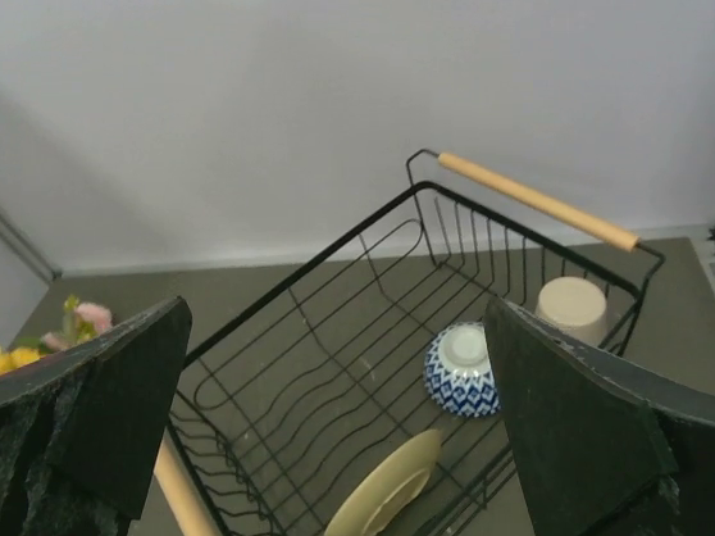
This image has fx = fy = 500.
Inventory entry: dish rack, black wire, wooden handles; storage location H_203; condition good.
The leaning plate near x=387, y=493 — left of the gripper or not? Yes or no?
no
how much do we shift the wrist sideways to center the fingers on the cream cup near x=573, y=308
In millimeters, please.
223 mm to the right to line up with the cream cup near x=573, y=308.
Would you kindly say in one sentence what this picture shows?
It shows a robot gripper's view of a black wire dish rack with a few pieces of crockery in it.
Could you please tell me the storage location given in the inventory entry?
H_203
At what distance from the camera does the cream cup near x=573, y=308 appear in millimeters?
486 mm or so.
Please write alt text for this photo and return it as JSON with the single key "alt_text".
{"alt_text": "Two dark gripper fingers above a black wire dish rack holding a plate, a patterned bowl and a cup, with flowers at the left."}
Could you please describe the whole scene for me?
A black wire dish rack with wooden handles stands on a grey surface in front of a pale wall, holding a cream plate, a blue and white patterned bowl and a cream cup. Two dark gripper fingers reach in from the lower left and right. Some pink and yellow flowers can be seen at the left edge.
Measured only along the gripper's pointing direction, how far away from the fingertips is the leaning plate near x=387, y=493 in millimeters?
Roughly 35 mm ahead of the tips.
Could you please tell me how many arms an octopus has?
Eight arms
